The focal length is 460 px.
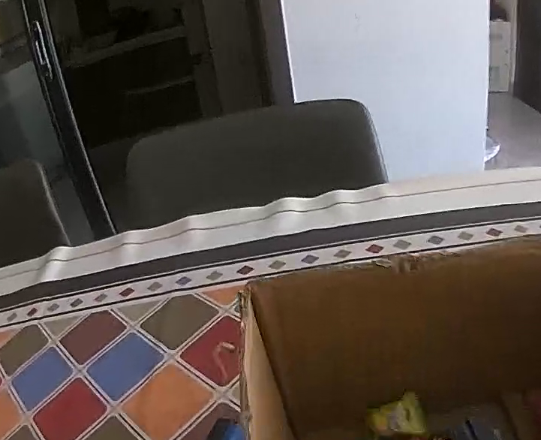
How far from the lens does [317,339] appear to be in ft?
0.845

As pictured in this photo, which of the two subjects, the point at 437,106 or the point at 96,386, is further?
the point at 437,106

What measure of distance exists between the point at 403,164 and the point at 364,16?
1.618 ft

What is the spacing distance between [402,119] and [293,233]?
3.059 feet

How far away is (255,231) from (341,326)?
0.339 meters

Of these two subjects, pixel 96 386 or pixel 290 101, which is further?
pixel 290 101

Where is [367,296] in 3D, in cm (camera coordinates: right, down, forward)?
(5.2, 4.1, 24.2)

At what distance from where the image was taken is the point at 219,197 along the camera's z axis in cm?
65.9

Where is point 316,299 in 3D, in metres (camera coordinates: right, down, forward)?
(0.024, 0.042, 0.243)

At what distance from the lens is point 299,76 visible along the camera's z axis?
1281mm

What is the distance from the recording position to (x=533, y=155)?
2.274m

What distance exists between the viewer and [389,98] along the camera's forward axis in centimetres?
132.0

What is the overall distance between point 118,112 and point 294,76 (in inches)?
91.53

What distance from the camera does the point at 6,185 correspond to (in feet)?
2.432

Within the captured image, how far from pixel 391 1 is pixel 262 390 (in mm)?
1233

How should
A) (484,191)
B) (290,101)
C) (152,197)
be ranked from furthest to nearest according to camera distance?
(290,101)
(152,197)
(484,191)

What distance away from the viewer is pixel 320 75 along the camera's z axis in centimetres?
128.2

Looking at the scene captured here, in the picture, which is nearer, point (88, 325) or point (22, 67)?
point (88, 325)

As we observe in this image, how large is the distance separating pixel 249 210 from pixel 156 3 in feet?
9.966

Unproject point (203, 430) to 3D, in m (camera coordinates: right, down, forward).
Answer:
(-0.058, 0.164, 0.339)

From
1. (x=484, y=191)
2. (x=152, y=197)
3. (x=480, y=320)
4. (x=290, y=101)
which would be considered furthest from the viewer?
(x=290, y=101)

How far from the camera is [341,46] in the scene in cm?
123.7

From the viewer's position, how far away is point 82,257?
2.055 ft
